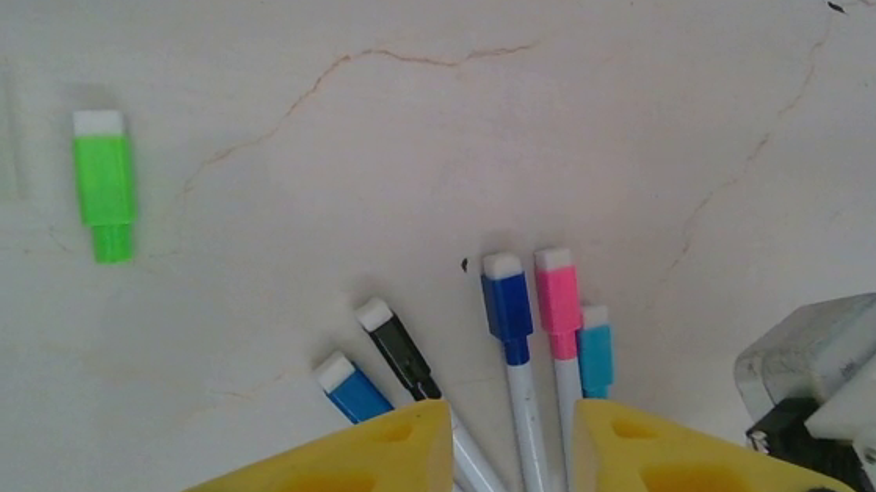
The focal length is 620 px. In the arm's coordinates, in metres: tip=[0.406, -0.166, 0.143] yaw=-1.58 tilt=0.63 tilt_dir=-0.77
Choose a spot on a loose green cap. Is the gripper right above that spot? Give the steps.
Loose green cap: pixel (105, 184)
Spot straight below the gripper: (347, 305)
Gap right in the image: about -0.066 m
Gap up in the image: about 0.040 m
Image right, in the arm's axes = (cos(yaw), sin(yaw)) = (cos(-1.58), sin(-1.58)) = (-0.009, -1.000)
Image up, in the arm's axes = (-sin(yaw), cos(yaw)) = (1.000, -0.009)
Move = gap right * image right + gap up * image up = -0.066 * (-0.009, -1.000) + 0.040 * (1.000, -0.009) = (0.041, 0.066) m
New position = tip + move = (0.406, -0.166) + (0.041, 0.066) = (0.447, -0.100) m
Distance to move = sqrt(0.041^2 + 0.066^2) = 0.078 m
Lined up (within 0.02 m)? 0.078 >= 0.02, so no
